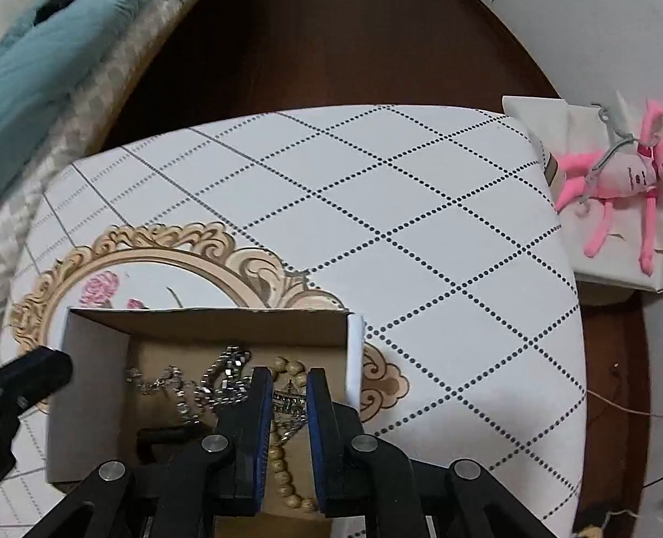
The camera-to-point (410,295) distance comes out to 8.6 in.
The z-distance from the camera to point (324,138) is 11.0 in.
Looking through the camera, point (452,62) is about 38.5 in away.
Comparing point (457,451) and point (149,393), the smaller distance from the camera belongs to point (457,451).
